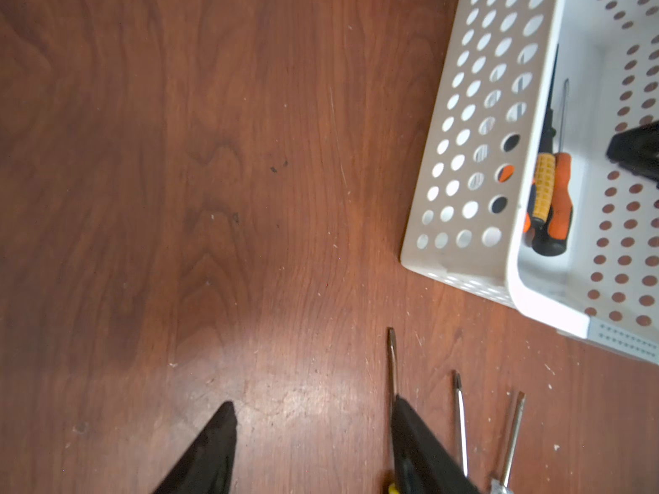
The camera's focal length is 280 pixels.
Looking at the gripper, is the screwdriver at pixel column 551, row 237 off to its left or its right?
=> Right for the screwdriver at pixel column 551, row 237.
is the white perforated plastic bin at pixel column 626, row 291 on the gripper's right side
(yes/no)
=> yes
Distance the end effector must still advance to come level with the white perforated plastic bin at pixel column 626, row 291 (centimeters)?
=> The white perforated plastic bin at pixel column 626, row 291 is 12.4 cm ahead.
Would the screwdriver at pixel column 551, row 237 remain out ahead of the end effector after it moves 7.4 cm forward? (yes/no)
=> yes
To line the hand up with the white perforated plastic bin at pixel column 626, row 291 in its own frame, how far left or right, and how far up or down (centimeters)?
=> To center the white perforated plastic bin at pixel column 626, row 291 on the tool axis, the gripper moves 25.2 cm to the right and 4.5 cm down.
